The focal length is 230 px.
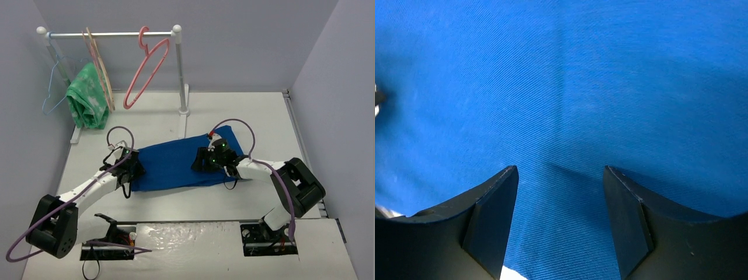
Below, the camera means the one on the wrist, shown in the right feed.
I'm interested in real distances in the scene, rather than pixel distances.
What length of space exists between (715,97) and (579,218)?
108 mm

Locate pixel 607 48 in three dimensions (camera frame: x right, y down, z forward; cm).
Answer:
(2.9, -5.4, 13.7)

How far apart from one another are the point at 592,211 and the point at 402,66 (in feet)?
0.79

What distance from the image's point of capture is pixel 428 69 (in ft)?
0.72

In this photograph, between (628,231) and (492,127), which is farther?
(492,127)

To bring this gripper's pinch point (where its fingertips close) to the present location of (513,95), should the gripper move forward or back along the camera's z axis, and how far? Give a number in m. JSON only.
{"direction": "forward", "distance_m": 0.027}

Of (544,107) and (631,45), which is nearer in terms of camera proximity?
(631,45)

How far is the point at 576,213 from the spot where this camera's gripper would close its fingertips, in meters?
0.03

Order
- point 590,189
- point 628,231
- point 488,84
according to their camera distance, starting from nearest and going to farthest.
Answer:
point 628,231 → point 590,189 → point 488,84

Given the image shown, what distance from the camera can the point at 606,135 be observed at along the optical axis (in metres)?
0.15

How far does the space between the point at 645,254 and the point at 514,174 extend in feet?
0.29

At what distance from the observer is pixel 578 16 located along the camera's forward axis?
14.2 cm

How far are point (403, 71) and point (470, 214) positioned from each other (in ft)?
0.75

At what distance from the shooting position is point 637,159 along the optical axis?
5.47 inches

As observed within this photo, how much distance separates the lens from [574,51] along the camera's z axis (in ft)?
0.48

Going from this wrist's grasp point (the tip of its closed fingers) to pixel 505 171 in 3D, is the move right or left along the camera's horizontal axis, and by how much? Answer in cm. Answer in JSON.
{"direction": "left", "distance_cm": 3.1}

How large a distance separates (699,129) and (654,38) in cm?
5.4

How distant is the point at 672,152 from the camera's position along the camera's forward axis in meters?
0.13

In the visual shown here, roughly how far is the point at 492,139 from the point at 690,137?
0.471 ft

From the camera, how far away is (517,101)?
17.5 cm

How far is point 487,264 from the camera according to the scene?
91mm

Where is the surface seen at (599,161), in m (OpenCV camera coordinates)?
(0.026, 0.015, 0.150)

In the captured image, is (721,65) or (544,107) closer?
(721,65)

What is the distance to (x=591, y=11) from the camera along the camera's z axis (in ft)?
0.45

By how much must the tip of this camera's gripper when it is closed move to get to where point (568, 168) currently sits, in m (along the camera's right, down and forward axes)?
(0.006, 0.000, 0.012)

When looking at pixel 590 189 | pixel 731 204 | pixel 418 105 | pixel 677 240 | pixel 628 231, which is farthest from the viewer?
pixel 418 105

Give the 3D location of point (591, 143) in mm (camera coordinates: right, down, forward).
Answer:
(21, 3, 151)
